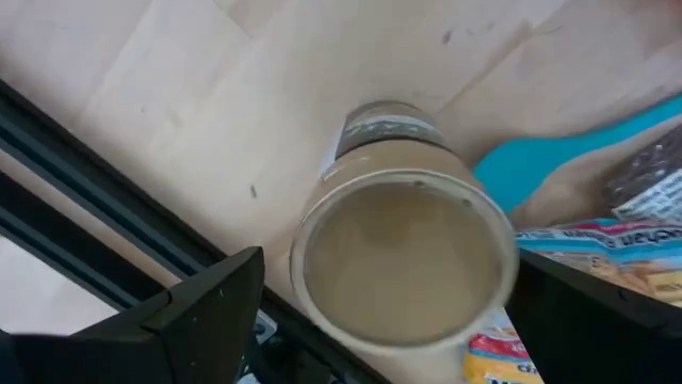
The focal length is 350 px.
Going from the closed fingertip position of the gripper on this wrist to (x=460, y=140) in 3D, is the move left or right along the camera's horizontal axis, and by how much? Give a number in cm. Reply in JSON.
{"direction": "right", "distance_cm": 5.0}

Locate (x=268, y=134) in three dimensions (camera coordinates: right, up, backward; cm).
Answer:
(-4.0, 3.2, -18.1)

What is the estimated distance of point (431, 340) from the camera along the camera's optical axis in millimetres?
95

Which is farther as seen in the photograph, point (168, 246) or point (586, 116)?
point (168, 246)

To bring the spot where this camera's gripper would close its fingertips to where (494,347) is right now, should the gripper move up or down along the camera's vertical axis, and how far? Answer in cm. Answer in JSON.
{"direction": "down", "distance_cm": 6.4}

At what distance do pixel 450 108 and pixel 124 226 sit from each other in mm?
186

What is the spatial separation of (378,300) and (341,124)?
104 millimetres

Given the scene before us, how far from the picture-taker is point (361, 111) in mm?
172

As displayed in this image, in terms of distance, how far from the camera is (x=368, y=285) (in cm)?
9.6

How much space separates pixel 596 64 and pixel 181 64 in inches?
7.72

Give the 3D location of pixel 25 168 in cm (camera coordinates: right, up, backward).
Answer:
(-18.0, 1.6, -19.3)

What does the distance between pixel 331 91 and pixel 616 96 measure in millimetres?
137

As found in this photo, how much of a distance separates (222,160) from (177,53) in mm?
56

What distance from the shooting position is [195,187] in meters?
0.196

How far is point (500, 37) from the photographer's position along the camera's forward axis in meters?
0.155

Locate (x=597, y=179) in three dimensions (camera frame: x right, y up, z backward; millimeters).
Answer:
(133, 9, -180)

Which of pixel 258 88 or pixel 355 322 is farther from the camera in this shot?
pixel 258 88

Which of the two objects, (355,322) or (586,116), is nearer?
(355,322)

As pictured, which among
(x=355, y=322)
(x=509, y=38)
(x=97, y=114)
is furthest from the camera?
(x=97, y=114)

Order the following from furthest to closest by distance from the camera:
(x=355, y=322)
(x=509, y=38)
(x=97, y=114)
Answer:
(x=97, y=114) > (x=509, y=38) > (x=355, y=322)

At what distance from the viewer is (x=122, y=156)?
0.190 m

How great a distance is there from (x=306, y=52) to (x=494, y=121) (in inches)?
3.87

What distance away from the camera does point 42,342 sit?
38mm

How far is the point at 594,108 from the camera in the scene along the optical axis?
6.57 inches

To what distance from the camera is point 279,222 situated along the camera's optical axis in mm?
204

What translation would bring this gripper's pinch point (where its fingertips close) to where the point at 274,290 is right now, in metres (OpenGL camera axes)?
(-0.056, -0.043, -0.117)

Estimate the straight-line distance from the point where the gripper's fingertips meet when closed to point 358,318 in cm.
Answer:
2.1
